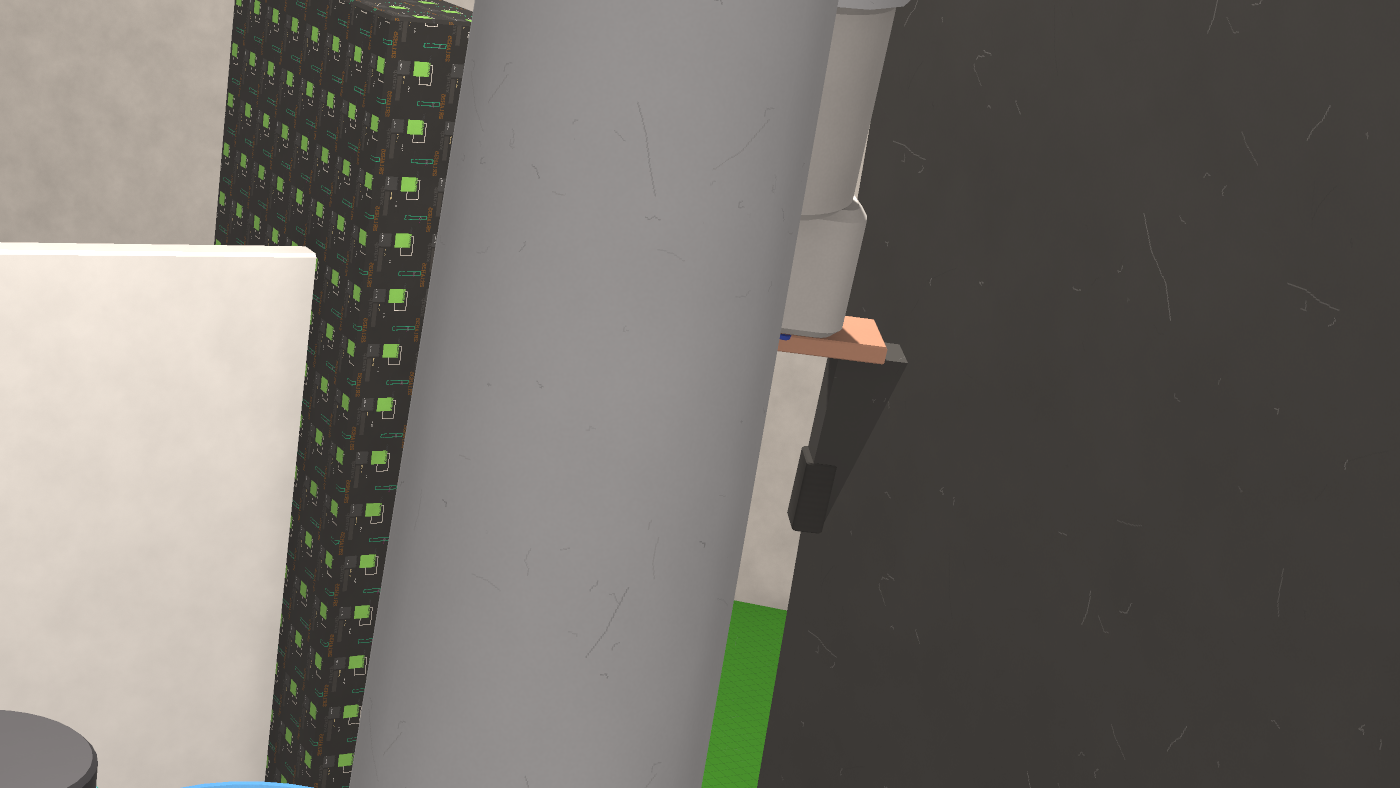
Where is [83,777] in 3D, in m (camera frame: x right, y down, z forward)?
(-0.224, 0.139, 0.760)

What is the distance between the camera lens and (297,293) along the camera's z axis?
2.321 meters

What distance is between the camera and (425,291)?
225.6 centimetres

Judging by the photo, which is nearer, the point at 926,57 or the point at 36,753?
the point at 36,753

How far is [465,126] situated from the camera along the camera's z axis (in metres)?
0.399

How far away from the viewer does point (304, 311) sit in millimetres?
2332

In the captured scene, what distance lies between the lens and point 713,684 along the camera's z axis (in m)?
0.413

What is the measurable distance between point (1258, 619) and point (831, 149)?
32.0 centimetres

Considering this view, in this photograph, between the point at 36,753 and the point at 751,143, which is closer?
the point at 751,143

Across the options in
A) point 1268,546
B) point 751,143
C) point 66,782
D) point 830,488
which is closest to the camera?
point 751,143

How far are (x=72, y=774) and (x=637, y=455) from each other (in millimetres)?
450

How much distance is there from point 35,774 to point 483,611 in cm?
43.0

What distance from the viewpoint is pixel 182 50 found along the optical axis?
3.636 metres

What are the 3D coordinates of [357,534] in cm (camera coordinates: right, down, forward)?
(-37.8, 15.5, 230.6)

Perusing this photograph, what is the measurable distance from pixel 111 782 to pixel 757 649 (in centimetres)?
138.3

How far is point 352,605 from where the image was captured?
2.331 metres

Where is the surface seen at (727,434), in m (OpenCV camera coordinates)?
(0.005, 0.008, 0.396)

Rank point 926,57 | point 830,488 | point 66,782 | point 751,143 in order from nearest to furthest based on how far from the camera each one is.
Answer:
point 751,143 → point 830,488 → point 66,782 → point 926,57

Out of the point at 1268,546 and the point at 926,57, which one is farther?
the point at 926,57

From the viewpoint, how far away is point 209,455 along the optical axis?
7.633ft

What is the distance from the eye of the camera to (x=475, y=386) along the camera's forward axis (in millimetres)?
390

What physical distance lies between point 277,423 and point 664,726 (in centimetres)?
201.5

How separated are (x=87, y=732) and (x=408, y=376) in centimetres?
55.1
